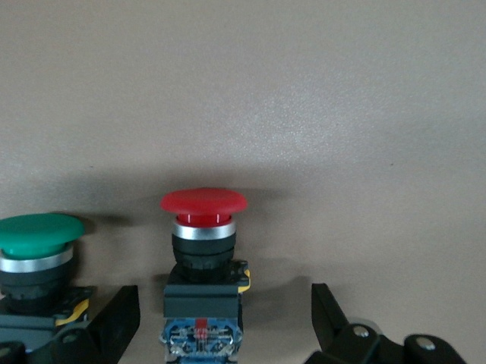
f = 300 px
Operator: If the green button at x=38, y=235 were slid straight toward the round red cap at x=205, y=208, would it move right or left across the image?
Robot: Right
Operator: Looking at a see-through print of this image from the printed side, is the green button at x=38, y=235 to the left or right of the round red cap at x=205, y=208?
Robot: Left
